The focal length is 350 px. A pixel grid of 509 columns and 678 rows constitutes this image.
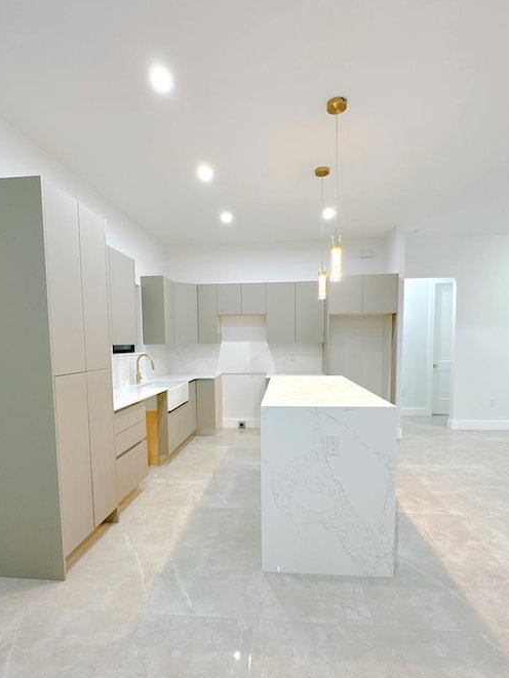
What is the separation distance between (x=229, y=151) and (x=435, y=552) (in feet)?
10.8

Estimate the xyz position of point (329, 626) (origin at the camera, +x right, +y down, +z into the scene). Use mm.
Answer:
(363, 1386, 1582)

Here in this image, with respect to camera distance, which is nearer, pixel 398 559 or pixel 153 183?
pixel 398 559

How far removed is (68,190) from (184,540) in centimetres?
306

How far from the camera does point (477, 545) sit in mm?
2292

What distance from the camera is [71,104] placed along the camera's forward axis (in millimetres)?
2377

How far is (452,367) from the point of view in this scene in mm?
5502

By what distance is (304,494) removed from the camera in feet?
6.51

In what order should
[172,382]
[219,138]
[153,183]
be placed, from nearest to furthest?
[219,138]
[153,183]
[172,382]

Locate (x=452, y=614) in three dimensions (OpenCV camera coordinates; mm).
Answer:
(994, 1393, 1662)

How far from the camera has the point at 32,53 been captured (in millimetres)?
1995

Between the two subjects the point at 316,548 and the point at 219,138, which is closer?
the point at 316,548

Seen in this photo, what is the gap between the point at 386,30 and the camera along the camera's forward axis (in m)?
1.87

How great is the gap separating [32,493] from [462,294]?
589 cm

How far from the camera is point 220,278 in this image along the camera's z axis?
580 cm

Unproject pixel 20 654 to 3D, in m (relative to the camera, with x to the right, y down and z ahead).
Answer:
(-1.04, 1.41, 1.44)

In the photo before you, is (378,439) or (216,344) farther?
(216,344)

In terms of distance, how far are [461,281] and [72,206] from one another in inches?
211

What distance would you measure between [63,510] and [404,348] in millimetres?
6195

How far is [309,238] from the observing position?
5527 mm

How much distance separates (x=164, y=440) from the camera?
12.9 feet

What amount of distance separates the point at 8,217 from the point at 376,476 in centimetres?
246

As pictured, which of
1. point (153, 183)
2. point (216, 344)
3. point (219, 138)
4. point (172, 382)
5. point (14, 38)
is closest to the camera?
point (14, 38)
